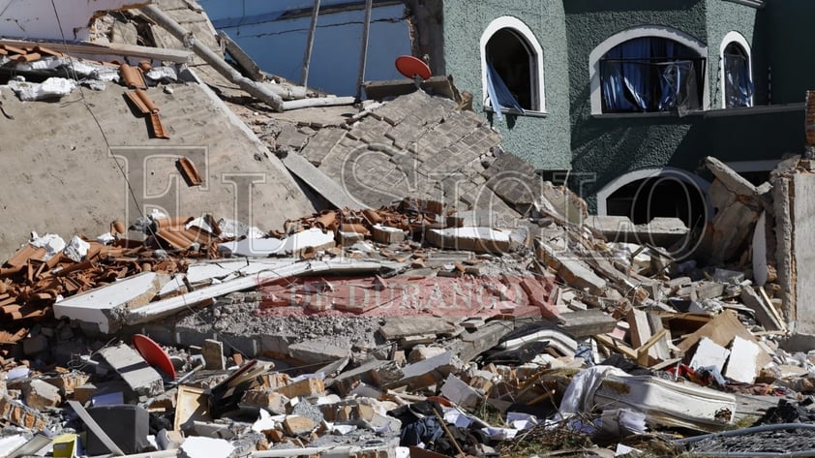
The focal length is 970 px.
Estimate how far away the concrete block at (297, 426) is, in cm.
652.7
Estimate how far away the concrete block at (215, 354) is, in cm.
780.5
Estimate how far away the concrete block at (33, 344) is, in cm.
846.9
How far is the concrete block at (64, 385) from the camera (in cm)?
755.1
